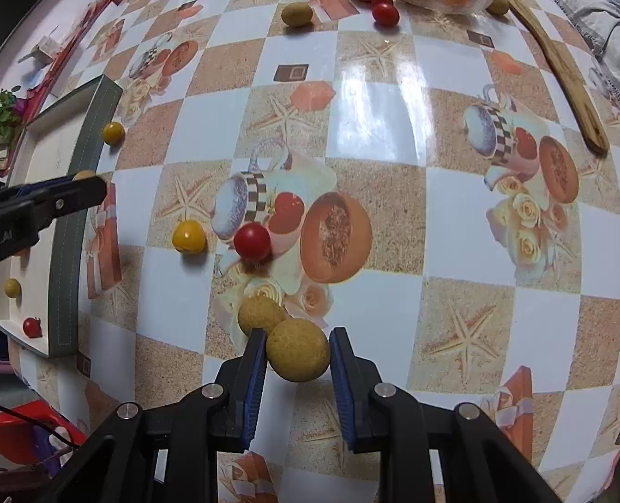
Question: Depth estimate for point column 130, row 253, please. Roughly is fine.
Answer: 19 cm.

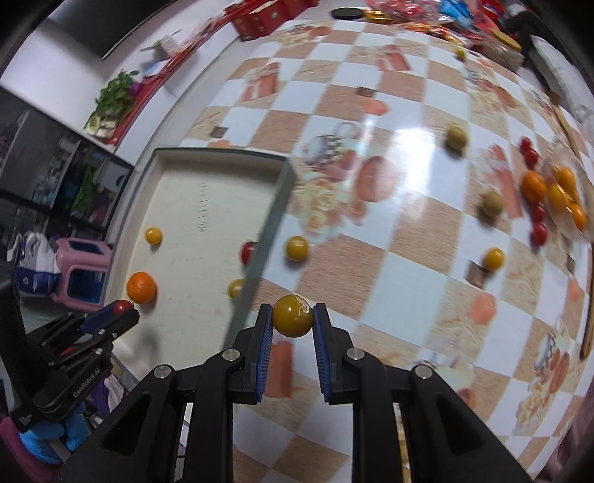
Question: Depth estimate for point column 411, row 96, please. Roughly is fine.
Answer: 21 cm.

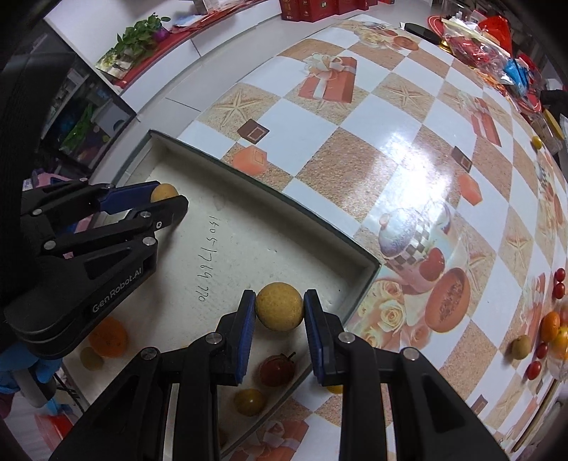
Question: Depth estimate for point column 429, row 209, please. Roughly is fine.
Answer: 14 cm.

